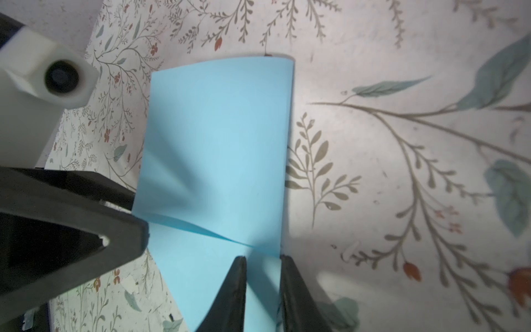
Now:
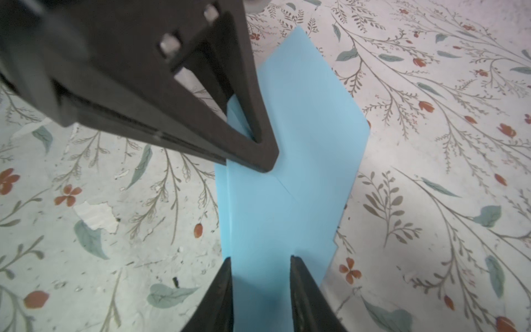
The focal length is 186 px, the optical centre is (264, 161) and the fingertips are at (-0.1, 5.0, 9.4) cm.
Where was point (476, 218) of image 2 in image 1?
[465, 99]
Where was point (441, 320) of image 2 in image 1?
[402, 299]
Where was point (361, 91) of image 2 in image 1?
[255, 14]
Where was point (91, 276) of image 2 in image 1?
[139, 324]
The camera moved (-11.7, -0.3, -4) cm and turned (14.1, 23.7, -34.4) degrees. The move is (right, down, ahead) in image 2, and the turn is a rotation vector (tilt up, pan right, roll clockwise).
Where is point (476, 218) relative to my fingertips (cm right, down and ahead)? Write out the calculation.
Match in image 1: (465, 99)
Lens distortion: small
Corrected for the turn = (465, 99) rotated by (-14.1, -23.7, 34.4) degrees = (338, 228)
Parallax in x = 338 - 476 = -138 px
Pixels from centre = 338 - 264 = 74 px
Depth = (focal length · move right - pixels from centre · move ahead) / parallax = (186 · (-11.7) - 74 · (-4)) / (-138) = (-2176.2 - (-296)) / (-138) = -1880.2 / (-138) = 13.6 cm
Right of the camera ≈ 15.6 cm
Down from the camera ≈ 3.9 cm
From the fingertips = (right, down, depth) - fingertips = (15.6, 3.9, 13.6) - (-0.1, 5.0, 9.4) = (15.7, -1.1, 4.2) cm
Between the fingers? no
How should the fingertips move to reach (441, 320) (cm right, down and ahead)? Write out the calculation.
Match in image 1: (402, 299)
Lens distortion: small
Corrected for the turn = (402, 299) rotated by (-14.1, -23.7, 34.4) degrees = (209, 406)
Parallax in x = 209 - 441 = -232 px
Pixels from centre = 209 - 264 = -55 px
Depth = (focal length · move right - pixels from centre · move ahead) / parallax = (186 · (-11.7) - (-55) · (-4)) / (-232) = (-2176.2 - 220) / (-232) = -2396.2 / (-232) = 10.3 cm
Right of the camera ≈ 9.9 cm
Down from the camera ≈ 8.3 cm
From the fingertips = (right, down, depth) - fingertips = (9.9, 8.3, 10.3) - (-0.1, 5.0, 9.4) = (10.0, 3.3, 0.9) cm
Between the fingers? no
